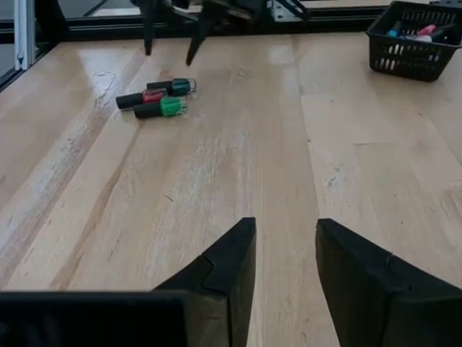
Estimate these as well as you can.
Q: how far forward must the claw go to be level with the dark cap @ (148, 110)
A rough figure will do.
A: 27 centimetres
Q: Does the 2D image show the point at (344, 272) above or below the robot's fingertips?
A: below
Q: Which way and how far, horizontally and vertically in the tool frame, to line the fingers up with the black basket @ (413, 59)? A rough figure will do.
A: right 19 centimetres; up 6 centimetres
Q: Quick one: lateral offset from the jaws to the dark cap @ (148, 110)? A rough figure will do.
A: left 14 centimetres
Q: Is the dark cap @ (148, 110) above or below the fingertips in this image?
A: above
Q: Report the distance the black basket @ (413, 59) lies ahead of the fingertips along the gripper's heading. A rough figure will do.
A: 32 centimetres
